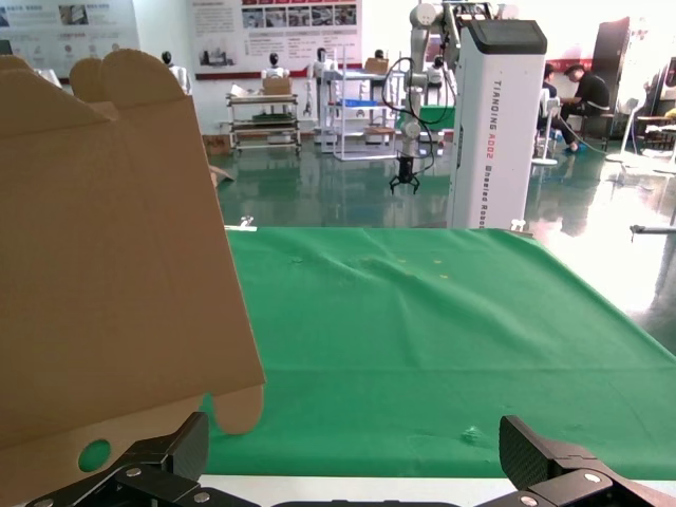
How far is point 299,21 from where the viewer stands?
6.135 meters

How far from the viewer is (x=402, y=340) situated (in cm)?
49.0

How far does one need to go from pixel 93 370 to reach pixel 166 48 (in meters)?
7.349

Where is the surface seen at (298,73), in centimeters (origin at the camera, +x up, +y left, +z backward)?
(282.6, 64.7, -638.3)

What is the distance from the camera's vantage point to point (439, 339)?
490mm

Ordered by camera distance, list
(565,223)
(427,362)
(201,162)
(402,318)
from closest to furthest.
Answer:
1. (201,162)
2. (427,362)
3. (402,318)
4. (565,223)

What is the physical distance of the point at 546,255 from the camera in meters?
0.722

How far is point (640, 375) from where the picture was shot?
0.427 metres

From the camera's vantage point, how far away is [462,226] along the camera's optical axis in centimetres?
202.3

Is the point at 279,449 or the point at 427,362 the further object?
the point at 427,362

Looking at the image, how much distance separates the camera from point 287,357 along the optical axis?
457 millimetres

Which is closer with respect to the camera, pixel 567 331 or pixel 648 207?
pixel 567 331

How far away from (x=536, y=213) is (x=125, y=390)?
3957 millimetres

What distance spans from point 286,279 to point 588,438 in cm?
42.6

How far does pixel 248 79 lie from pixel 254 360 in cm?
688.6

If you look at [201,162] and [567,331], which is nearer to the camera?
[201,162]

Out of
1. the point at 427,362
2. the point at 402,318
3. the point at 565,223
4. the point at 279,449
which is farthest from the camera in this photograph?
the point at 565,223

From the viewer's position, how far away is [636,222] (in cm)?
345.3

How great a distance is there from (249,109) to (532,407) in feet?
21.103

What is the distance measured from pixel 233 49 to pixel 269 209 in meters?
4.028

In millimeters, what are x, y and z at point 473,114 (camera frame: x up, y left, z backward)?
(604, -570, -1761)

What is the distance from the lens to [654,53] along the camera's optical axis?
5412 mm

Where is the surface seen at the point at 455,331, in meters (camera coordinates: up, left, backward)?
(-0.093, -0.142, -0.508)
